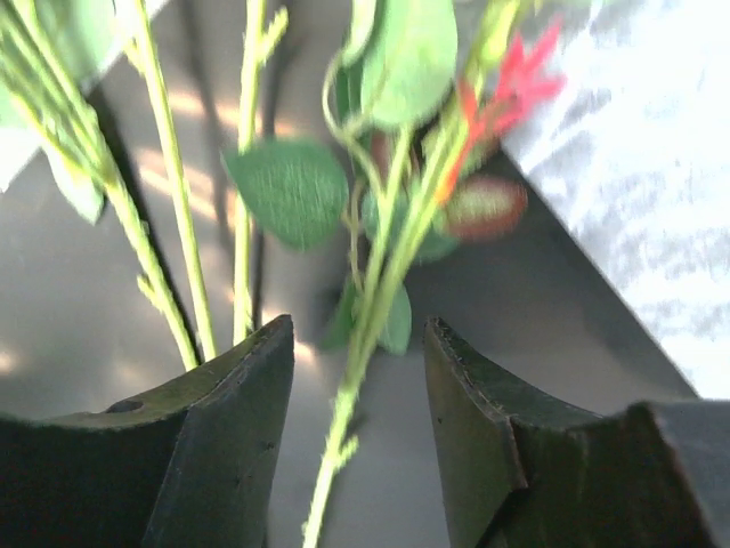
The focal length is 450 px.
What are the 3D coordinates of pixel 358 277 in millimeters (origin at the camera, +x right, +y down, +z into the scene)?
(-6, 2, 165)

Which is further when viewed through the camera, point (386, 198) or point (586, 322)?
point (586, 322)

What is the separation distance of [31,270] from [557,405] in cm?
19.2

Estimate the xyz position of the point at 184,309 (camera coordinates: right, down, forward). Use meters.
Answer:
(-0.074, 0.015, 0.175)

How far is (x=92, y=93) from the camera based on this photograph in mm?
152

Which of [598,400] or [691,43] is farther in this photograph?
[598,400]

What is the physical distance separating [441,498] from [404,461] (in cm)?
2.6

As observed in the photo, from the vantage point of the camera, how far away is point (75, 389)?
0.19 metres

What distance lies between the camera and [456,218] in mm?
157

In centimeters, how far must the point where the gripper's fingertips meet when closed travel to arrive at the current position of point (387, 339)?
2.8

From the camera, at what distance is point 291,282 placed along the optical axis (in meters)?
0.17

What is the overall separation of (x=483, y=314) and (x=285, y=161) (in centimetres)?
9.5

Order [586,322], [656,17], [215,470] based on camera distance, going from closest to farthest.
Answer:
[215,470]
[656,17]
[586,322]

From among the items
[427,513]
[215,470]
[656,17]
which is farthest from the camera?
[427,513]

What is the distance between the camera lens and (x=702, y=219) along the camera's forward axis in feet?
0.52

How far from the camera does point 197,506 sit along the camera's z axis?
0.07m

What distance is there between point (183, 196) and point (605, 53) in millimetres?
147

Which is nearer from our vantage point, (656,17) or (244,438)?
(244,438)

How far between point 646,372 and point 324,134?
0.15 meters

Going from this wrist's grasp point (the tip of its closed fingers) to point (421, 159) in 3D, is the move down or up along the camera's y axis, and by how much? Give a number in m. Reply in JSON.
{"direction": "up", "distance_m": 0.054}

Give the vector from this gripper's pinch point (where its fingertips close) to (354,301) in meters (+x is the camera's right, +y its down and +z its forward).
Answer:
(-0.002, -0.007, 0.019)

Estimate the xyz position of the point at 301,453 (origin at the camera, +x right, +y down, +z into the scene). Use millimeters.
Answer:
(-31, 78, 192)

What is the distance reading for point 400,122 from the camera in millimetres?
115

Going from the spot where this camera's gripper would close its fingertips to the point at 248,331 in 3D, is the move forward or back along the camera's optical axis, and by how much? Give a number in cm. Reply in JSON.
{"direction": "forward", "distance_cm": 2.6}

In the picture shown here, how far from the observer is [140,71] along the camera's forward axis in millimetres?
150

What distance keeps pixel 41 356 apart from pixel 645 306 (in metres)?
0.24

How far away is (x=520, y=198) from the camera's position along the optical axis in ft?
0.52
